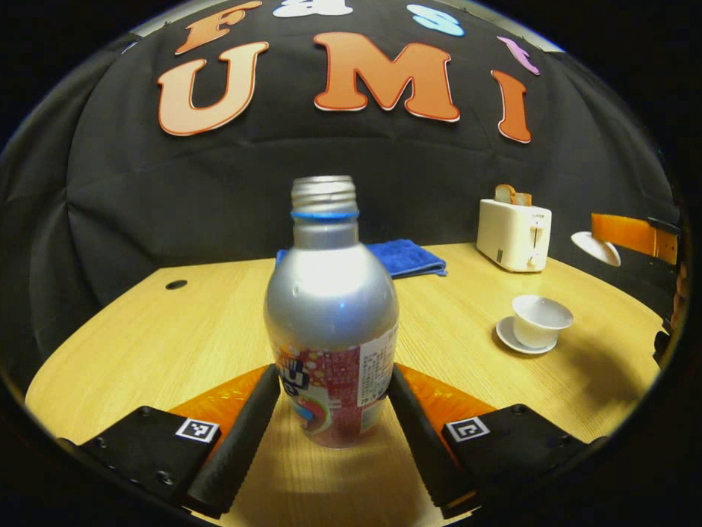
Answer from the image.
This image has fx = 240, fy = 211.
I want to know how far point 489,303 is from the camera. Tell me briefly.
That's 40.7cm.
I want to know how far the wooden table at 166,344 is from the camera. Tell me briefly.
That's 25.8cm.
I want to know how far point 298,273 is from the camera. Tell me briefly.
That's 9.5cm.
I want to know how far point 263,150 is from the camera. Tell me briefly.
That's 49.7cm.
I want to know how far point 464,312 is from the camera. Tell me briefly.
That's 37.6cm.
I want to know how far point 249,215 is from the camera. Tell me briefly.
That's 56.9cm.
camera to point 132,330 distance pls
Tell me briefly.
Maybe 27.1cm.
